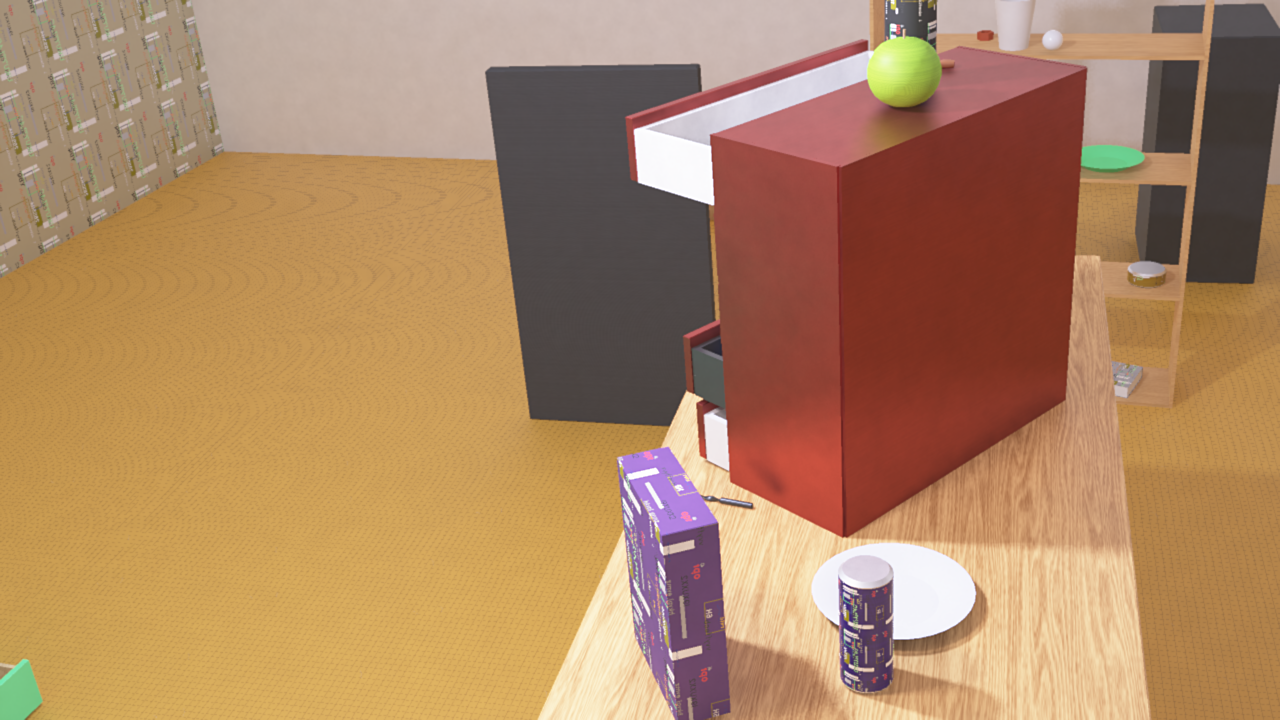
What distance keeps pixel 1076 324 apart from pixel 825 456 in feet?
2.186

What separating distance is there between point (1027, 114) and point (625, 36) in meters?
3.521

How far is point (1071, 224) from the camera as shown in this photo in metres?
1.748

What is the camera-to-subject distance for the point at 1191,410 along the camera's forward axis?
3.266 m

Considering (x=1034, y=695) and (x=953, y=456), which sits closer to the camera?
(x=1034, y=695)

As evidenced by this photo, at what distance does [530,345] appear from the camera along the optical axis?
11.088 feet

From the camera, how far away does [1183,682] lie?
7.984 ft

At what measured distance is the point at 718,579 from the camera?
50.95 inches

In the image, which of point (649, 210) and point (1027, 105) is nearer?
point (1027, 105)

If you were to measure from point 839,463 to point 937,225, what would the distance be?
0.289m

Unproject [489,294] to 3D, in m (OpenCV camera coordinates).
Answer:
(-0.455, -0.198, 4.209)

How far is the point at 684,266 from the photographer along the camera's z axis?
3.183 metres

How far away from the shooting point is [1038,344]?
1.779 meters

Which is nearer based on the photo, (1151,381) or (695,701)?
(695,701)

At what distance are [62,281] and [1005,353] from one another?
12.163 feet

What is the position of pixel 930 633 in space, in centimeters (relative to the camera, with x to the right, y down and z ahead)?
(29.7, 27.9, 142.3)

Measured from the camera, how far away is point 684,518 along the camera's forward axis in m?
1.277
